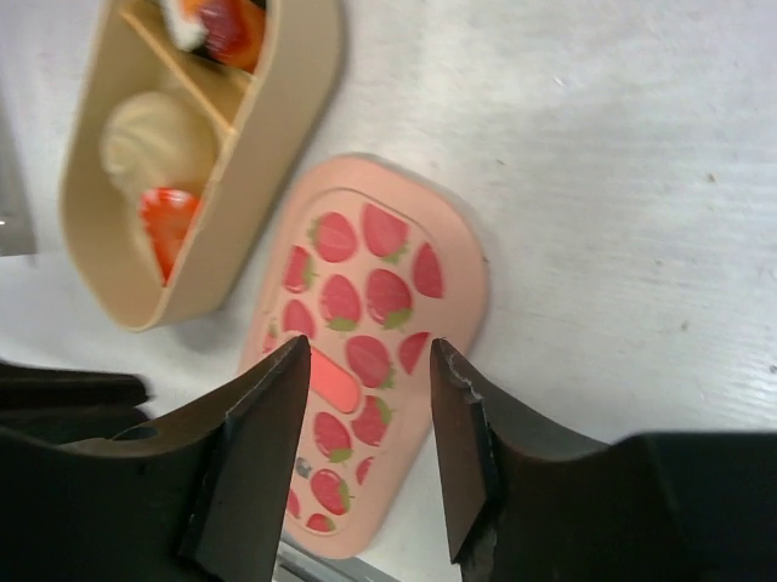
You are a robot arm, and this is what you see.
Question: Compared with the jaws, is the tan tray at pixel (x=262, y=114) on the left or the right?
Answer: left

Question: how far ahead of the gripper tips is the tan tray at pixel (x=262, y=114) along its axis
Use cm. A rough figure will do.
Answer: 8

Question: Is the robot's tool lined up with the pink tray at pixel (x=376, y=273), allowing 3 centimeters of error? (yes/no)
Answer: yes

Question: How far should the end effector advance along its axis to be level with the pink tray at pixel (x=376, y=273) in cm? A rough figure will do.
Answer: 5

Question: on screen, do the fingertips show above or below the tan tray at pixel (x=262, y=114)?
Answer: below

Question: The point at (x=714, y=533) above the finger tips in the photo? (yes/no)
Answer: no

